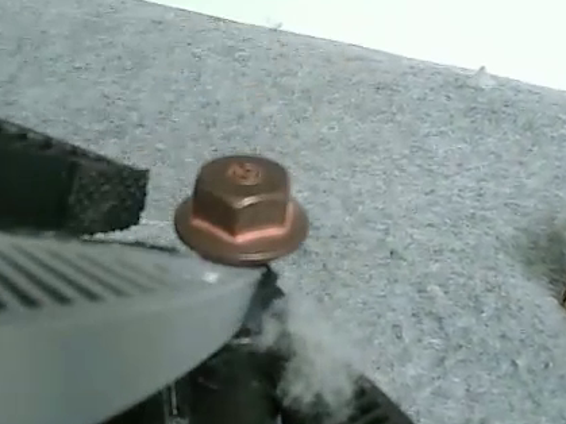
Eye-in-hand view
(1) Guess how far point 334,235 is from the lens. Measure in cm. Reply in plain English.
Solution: The z-distance from the camera to point 334,235 is 29.2 cm.
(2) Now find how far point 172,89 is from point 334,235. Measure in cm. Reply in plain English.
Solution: Point 334,235 and point 172,89 sit about 16.3 cm from each other.
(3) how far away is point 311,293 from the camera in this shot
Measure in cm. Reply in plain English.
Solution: Looking through the camera, point 311,293 is about 26.1 cm away.
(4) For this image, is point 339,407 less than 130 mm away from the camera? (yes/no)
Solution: Yes.
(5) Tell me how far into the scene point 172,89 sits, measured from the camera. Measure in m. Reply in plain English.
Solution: The depth of point 172,89 is 0.389 m.
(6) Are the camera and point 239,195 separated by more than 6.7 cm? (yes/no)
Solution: Yes.
